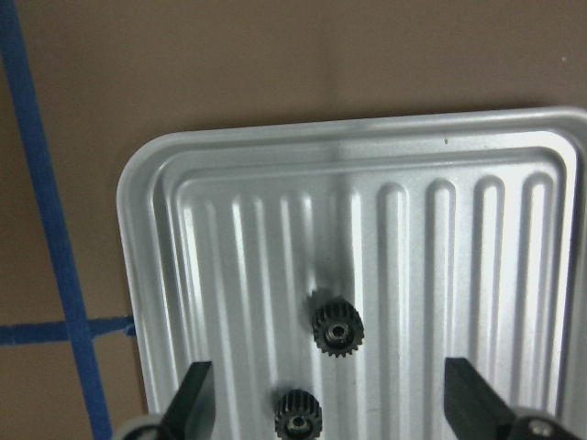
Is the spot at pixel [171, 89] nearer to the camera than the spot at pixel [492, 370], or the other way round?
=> spot at pixel [171, 89]
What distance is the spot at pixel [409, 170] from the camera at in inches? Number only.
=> 6.8
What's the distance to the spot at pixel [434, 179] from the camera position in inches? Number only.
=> 6.9
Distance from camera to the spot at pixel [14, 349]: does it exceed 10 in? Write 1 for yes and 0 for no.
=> 0
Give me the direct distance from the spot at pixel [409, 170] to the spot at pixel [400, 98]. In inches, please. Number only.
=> 1.2
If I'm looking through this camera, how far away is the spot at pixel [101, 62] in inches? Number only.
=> 6.5
